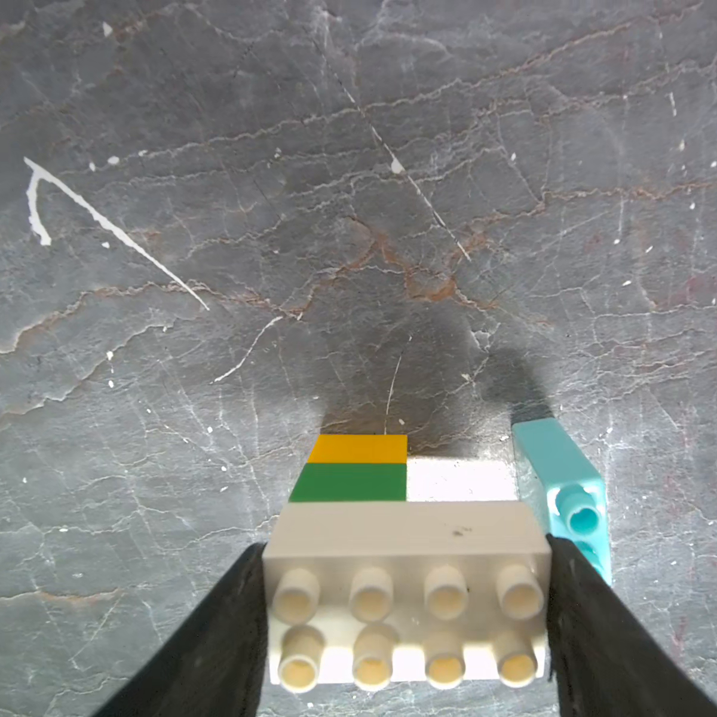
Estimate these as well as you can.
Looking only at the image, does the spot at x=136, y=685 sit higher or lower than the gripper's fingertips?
lower
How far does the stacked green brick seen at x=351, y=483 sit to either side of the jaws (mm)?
17 millimeters left
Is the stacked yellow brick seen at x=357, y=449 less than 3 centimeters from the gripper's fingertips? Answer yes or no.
no
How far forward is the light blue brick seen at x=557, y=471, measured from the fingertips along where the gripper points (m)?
0.02 meters
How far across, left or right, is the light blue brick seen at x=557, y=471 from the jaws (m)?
0.04 meters right
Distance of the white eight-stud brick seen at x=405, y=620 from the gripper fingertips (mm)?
11 millimeters
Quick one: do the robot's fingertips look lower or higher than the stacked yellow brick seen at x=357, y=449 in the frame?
lower
